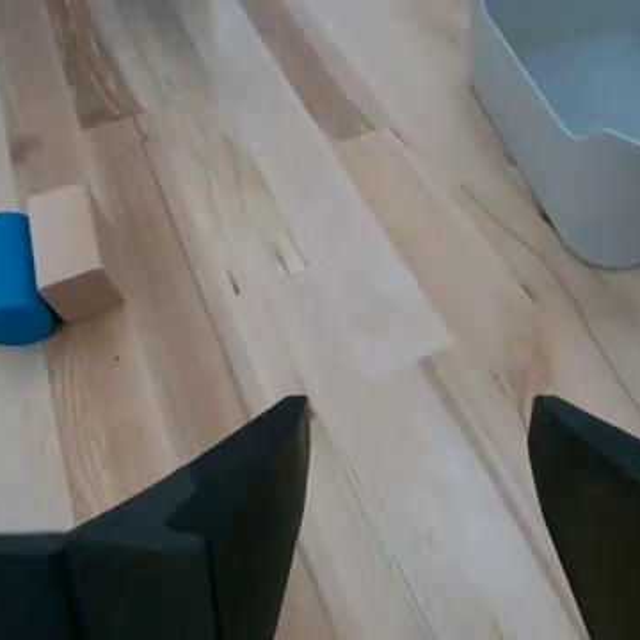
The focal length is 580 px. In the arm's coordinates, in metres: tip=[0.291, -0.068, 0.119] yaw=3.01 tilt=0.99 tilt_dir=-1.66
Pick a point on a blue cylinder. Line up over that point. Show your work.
Blue cylinder: pixel (9, 281)
Spot straight below the gripper: (421, 577)
Error right in the image ≈ -0.178 m
Error up in the image ≈ 0.118 m
Image right, in the arm's axes = (cos(yaw), sin(yaw)) = (cos(3.01), sin(3.01)) = (-0.991, 0.131)
Image up, in the arm's axes = (-sin(yaw), cos(yaw)) = (-0.131, -0.991)
Move = error right * image right + error up * image up = -0.178 * (-0.991, 0.131) + 0.118 * (-0.131, -0.991) = (0.161, -0.140) m
New position = tip + move = (0.291, -0.068) + (0.161, -0.140) = (0.452, -0.208) m
Distance to move = sqrt(0.161^2 + (-0.140)^2) = 0.213 m
Lined up before the move (within 0.02 m)? 0.213 >= 0.02, so no
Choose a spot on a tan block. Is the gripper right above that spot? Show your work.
Tan block: pixel (73, 255)
Spot straight below the gripper: (421, 577)
Error right in the image ≈ -0.151 m
Error up in the image ≈ 0.130 m
Image right, in the arm's axes = (cos(yaw), sin(yaw)) = (cos(3.01), sin(3.01)) = (-0.991, 0.131)
Image up, in the arm's axes = (-sin(yaw), cos(yaw)) = (-0.131, -0.991)
Move = error right * image right + error up * image up = -0.151 * (-0.991, 0.131) + 0.130 * (-0.131, -0.991) = (0.133, -0.149) m
New position = tip + move = (0.291, -0.068) + (0.133, -0.149) = (0.424, -0.217) m
Distance to move = sqrt(0.133^2 + (-0.149)^2) = 0.200 m
Lined up (within 0.02 m)? 0.200 >= 0.02, so no
